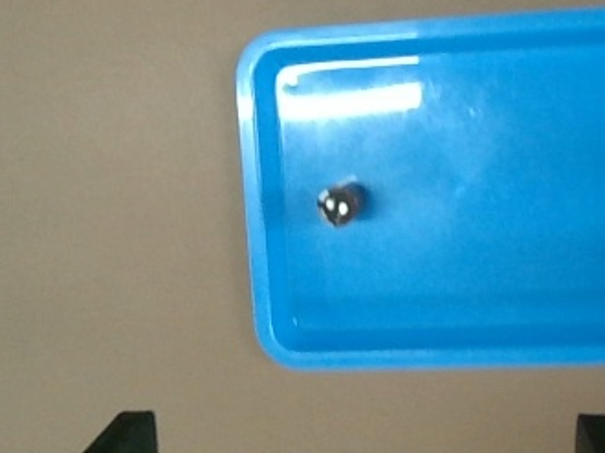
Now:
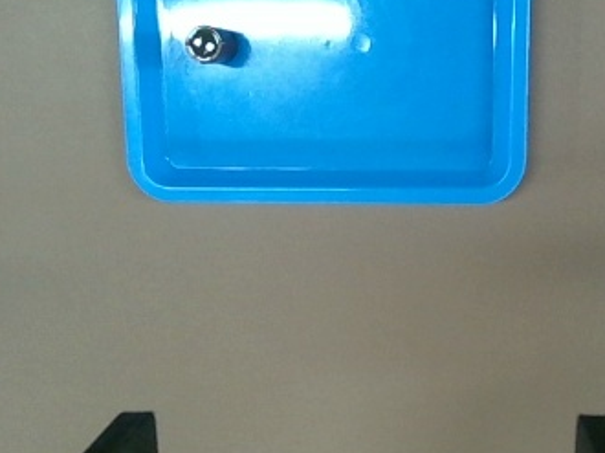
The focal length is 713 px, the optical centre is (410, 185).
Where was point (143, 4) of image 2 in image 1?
[269, 161]
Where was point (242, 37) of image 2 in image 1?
[371, 190]
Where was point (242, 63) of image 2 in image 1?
[372, 216]
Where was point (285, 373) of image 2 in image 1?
out of view
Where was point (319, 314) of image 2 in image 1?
out of view
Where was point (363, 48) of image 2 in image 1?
[500, 195]
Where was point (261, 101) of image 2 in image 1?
[393, 256]
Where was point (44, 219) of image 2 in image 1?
[166, 386]
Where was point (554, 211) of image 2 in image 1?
out of view
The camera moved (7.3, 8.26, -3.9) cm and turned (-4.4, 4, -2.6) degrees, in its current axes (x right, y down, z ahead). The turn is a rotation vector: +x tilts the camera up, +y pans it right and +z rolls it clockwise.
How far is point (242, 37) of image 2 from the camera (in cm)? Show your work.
Match in image 1: (371, 190)
Lens distortion: small
With the camera's turn undone = (371, 190) rotated by (4.4, -4, 2.6) degrees = (322, 132)
Parallax in y = 132 - 37 = 95 px
Pixels from centre = 132 - 185 = -53 px
Depth = (focal length * move down - pixels from centre * move ahead) / parallax = (713 * 8.26 - (-53) * (-3.9)) / 95 = (5889.38 - 206.7) / 95 = 5682.68 / 95 = 59.8 cm
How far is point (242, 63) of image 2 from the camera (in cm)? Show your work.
Match in image 1: (372, 216)
Lens distortion: small
With the camera's turn undone = (372, 216) rotated by (4.4, -4, 2.6) degrees = (322, 158)
Parallax in y = 158 - 63 = 95 px
Pixels from centre = 158 - 185 = -27 px
Depth = (focal length * move down - pixels from centre * move ahead) / parallax = (713 * 8.26 - (-27) * (-3.9)) / 95 = (5889.38 - 105.3) / 95 = 5784.08 / 95 = 60.9 cm
